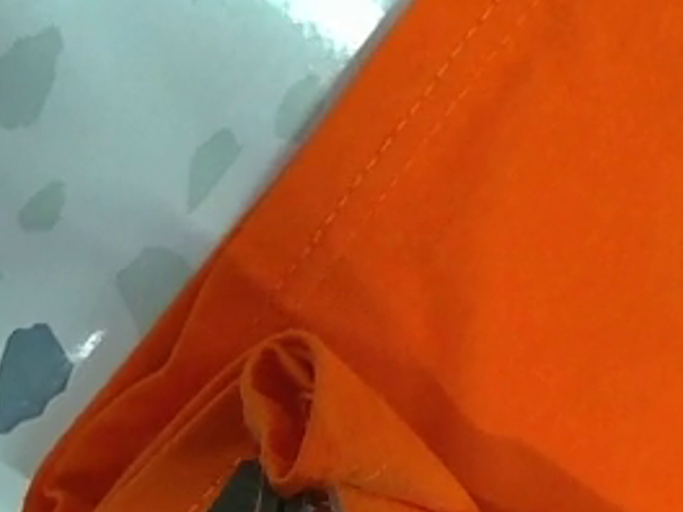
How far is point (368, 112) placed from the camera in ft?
0.57

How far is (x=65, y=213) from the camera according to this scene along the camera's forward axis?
0.550ft

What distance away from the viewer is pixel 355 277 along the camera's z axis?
181mm

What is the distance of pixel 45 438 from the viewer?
18.0 cm

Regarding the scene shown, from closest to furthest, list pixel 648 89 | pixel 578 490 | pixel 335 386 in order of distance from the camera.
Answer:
1. pixel 335 386
2. pixel 648 89
3. pixel 578 490

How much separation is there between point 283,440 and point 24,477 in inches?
2.35

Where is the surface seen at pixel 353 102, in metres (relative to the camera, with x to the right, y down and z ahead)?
(0.002, -0.026, 0.172)

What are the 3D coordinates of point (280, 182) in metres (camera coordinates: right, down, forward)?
(-0.010, -0.012, 0.174)

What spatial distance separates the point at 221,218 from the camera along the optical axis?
175 millimetres

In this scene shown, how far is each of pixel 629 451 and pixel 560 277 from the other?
45mm

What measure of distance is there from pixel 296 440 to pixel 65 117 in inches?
2.49

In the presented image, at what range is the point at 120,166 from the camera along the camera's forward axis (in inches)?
6.59

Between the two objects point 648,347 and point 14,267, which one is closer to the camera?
point 14,267

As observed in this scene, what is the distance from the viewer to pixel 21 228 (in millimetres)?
167

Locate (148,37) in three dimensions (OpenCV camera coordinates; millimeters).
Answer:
(-31, -34, 162)

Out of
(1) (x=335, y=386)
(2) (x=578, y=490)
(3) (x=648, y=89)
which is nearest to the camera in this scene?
(1) (x=335, y=386)

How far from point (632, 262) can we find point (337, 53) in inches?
2.81

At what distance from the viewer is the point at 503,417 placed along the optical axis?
19.9cm

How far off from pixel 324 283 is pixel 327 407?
0.03 meters

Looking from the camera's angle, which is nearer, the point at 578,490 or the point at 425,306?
the point at 425,306

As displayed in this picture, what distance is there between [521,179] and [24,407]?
0.321 ft

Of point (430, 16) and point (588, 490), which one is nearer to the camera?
point (430, 16)

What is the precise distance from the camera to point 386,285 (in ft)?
0.60
